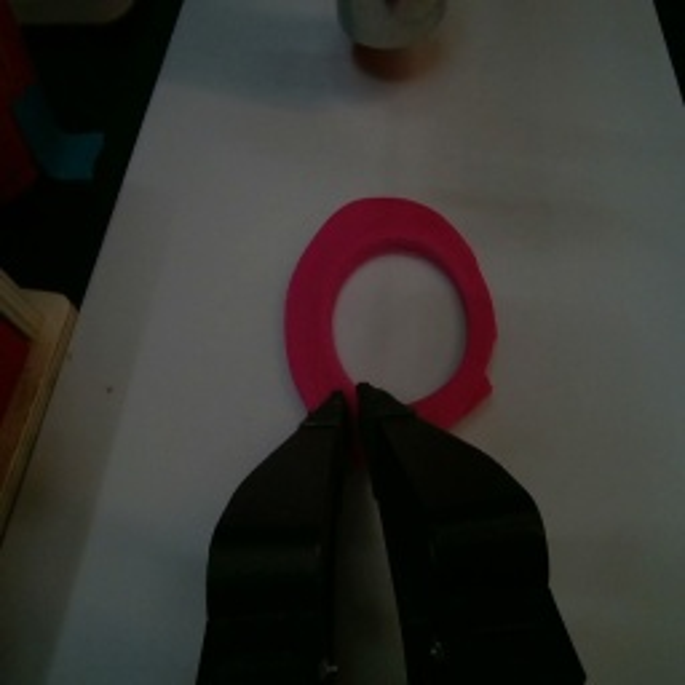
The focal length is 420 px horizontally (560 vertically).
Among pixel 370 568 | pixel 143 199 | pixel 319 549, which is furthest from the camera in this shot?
pixel 143 199

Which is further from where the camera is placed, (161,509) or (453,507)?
(161,509)

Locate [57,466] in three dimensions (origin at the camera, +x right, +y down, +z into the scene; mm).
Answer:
(-104, 34, 151)

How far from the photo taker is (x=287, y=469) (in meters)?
0.092

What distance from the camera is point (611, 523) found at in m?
0.135

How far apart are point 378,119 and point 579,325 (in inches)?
4.54

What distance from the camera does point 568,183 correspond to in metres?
0.189

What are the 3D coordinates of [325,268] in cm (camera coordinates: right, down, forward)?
(-0.7, -2.2, 16.6)

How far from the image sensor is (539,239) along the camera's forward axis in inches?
6.97

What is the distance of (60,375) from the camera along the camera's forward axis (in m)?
0.163

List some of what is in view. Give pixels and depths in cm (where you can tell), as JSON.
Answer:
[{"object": "white cutting board", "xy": [533, 161], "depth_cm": 19.4}, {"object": "dough ring", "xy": [311, 311]}]

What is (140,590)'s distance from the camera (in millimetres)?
133

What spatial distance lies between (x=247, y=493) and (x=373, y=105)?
170mm

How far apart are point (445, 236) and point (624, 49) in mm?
145

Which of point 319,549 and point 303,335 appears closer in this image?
point 319,549

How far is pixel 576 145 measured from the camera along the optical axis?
7.76 inches

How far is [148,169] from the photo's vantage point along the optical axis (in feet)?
0.655

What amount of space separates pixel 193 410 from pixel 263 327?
0.036m
